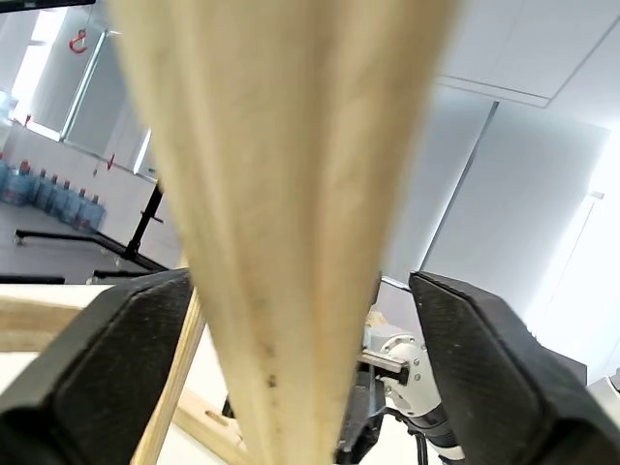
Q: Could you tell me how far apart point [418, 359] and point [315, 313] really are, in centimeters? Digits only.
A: 22.4
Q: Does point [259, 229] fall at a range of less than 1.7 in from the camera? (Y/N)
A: N
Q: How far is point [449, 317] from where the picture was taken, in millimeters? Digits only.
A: 76
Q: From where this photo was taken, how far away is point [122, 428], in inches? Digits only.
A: 2.4
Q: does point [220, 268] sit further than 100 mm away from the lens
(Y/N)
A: N
